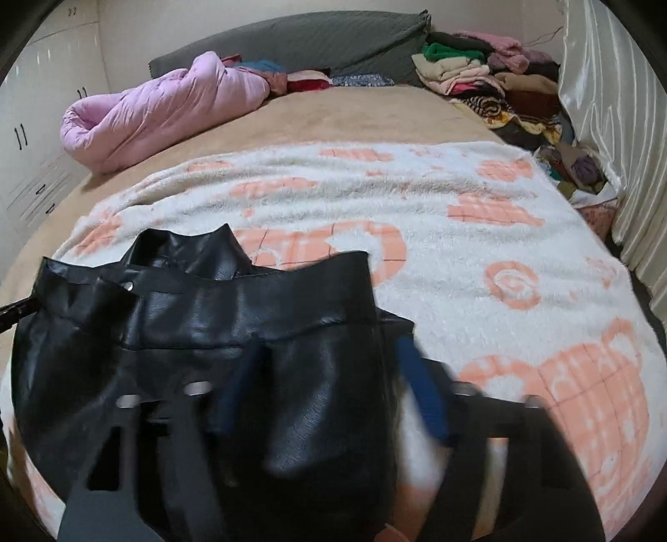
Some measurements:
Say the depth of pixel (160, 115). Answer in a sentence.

From where the picture was taken, pixel (160, 115) is about 600 mm away.

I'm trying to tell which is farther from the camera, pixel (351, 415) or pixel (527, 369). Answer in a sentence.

Of pixel (351, 415) and pixel (527, 369), the one sitting further away is pixel (527, 369).

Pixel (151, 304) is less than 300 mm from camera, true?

yes

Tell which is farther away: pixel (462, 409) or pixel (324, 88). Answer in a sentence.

Of pixel (462, 409) and pixel (324, 88), the one sitting further away is pixel (324, 88).

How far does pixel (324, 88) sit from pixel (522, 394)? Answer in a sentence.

In the real scene, pixel (522, 394) and pixel (324, 88) are separated by 1522 mm, point to point.

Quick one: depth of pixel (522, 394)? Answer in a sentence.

The distance between the camera and pixel (522, 394) comes out to 131 mm.

